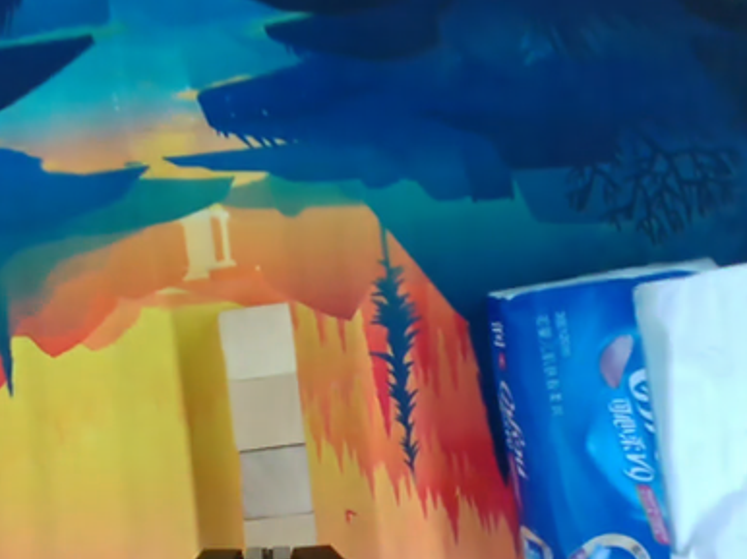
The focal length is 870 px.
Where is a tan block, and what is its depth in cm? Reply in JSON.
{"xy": [273, 469], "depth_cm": 36.4}
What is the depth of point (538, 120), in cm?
38.8
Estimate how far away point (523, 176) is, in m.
0.389
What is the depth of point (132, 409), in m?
0.388
